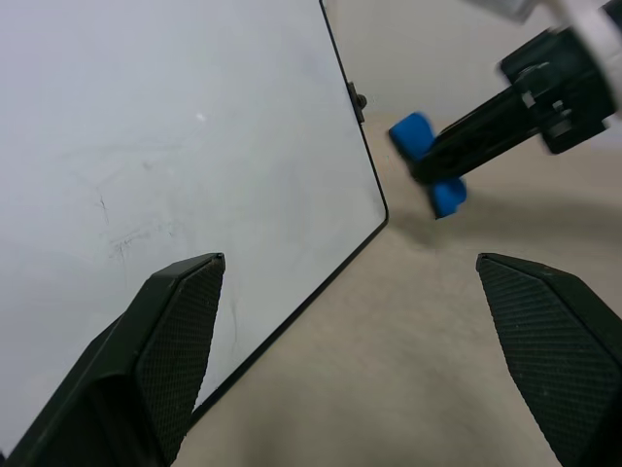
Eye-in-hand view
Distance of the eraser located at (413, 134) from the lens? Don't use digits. two hundred forty-eight millimetres
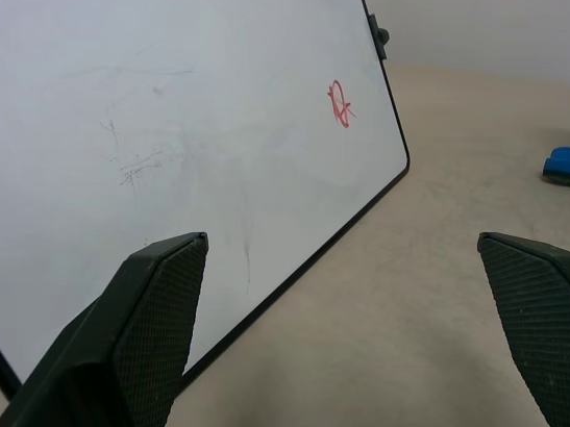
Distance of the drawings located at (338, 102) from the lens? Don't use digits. two hundred forty-five millimetres
